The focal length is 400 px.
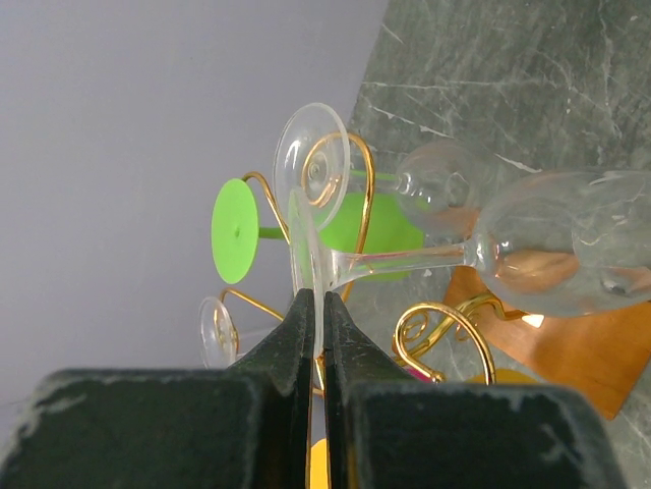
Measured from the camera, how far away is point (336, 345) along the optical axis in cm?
9.2

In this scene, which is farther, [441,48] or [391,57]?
[391,57]

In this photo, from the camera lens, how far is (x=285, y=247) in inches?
30.00

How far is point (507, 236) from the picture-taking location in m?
0.159

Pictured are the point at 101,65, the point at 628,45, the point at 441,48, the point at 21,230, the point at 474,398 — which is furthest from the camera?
the point at 441,48

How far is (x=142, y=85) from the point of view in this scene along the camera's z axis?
497mm

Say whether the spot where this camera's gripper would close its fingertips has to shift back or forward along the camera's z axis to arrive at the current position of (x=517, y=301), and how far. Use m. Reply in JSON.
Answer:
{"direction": "forward", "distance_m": 0.021}

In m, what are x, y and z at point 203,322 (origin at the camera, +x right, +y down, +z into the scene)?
(-0.103, 0.065, 0.341)

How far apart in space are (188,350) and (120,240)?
10.69 inches

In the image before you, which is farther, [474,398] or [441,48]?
[441,48]

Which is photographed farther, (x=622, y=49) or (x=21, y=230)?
(x=21, y=230)

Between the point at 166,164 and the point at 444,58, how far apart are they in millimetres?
414

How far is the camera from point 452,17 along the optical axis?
0.534 meters

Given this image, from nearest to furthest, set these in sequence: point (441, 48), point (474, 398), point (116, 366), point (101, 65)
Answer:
point (474, 398) → point (101, 65) → point (441, 48) → point (116, 366)

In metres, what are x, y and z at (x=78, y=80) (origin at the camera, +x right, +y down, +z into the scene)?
(-0.286, -0.193, 0.459)

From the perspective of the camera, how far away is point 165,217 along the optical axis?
59.8cm

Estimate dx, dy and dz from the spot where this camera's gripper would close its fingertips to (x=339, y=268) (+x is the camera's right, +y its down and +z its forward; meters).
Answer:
(0.005, -0.010, 0.008)

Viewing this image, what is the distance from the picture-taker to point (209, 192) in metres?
0.620

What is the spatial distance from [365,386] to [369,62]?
0.702m

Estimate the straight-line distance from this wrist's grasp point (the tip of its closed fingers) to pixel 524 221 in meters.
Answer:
0.083

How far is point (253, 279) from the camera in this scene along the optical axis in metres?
0.759

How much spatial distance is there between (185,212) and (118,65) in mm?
219

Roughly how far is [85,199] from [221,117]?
21.4cm

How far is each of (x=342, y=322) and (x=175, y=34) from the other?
1.682 feet

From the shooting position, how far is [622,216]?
0.485ft

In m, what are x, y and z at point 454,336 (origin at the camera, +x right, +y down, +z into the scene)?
(0.172, 0.119, 0.528)

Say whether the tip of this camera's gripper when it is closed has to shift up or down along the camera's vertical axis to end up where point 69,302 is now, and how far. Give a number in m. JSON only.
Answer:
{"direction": "down", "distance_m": 0.061}
